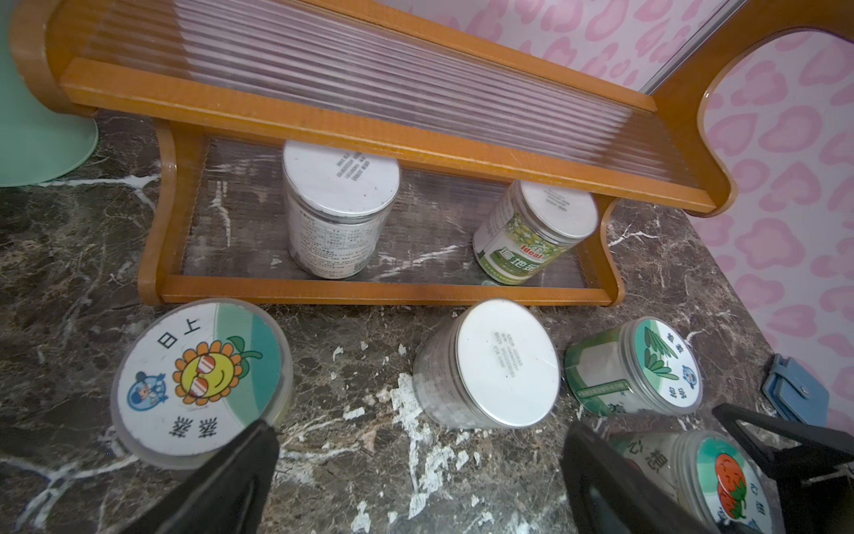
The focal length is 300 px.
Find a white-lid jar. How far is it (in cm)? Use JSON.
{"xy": [541, 219], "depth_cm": 25.9}
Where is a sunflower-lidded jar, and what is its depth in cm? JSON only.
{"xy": [206, 371], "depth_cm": 16.3}
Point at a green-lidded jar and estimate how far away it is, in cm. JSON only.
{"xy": [633, 371], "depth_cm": 27.0}
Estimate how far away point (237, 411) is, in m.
0.161
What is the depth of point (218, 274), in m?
0.260
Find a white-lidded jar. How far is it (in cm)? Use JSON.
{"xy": [342, 186], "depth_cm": 20.5}
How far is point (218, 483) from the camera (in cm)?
6.7
